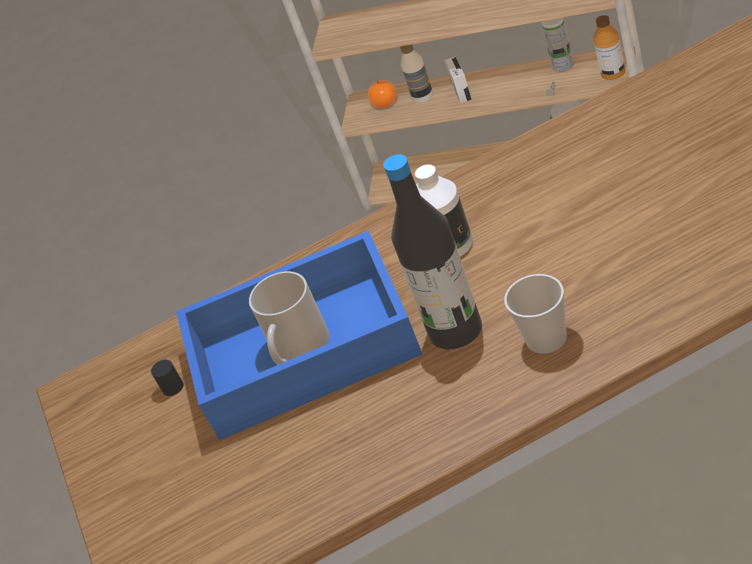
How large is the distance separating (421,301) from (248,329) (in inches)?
12.51

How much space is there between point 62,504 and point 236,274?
739 millimetres

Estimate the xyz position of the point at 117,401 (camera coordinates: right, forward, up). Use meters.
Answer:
(-0.373, 1.877, -0.173)

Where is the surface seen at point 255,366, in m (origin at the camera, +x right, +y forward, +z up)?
(-0.171, 1.841, -0.120)

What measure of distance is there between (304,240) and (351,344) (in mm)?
1616

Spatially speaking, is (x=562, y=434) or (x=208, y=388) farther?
(x=562, y=434)

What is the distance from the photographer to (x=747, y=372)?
261.0 cm

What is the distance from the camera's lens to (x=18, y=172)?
3.951 m

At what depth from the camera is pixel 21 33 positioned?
4.609 metres

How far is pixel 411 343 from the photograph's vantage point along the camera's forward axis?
174.9cm

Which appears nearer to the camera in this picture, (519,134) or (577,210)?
(577,210)

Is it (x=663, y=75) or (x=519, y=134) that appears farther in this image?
(x=519, y=134)

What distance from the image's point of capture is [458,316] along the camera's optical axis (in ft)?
5.646

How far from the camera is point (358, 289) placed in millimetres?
1894

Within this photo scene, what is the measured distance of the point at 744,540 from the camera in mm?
2343

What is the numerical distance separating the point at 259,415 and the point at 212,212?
1.824 m

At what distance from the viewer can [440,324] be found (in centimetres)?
172.6
